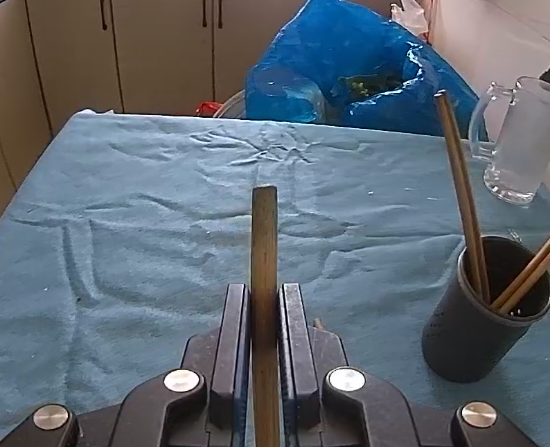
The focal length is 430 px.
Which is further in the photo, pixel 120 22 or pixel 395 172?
pixel 120 22

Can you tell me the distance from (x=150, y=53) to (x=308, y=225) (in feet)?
4.105

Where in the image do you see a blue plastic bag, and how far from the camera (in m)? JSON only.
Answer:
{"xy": [338, 56], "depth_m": 0.790}

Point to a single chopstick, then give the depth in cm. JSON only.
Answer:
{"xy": [265, 250], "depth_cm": 12.7}

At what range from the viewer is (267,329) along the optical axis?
11.5 cm

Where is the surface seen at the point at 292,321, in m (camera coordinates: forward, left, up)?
(0.103, -0.004, -0.024)

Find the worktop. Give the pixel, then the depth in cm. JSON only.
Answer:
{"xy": [130, 222], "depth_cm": 43.0}

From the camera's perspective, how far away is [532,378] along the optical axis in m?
0.320

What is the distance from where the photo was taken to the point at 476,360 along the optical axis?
0.294 metres

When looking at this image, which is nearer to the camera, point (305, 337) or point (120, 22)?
point (305, 337)

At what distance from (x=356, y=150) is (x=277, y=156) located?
0.360ft

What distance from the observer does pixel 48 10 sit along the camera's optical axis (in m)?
1.268

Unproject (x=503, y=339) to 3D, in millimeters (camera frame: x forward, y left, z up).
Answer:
(269, -165, -87)

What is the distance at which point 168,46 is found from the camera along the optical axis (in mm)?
1404

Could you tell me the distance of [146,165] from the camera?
50.1 centimetres

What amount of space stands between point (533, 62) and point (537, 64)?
0.017m

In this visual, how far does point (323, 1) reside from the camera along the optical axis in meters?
0.722

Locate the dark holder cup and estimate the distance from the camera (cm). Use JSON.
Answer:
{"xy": [483, 312], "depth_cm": 26.1}

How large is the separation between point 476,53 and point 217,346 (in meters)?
1.071

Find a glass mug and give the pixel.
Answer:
[525,139]

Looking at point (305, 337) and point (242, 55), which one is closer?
point (305, 337)

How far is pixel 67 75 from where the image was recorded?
1.464 m
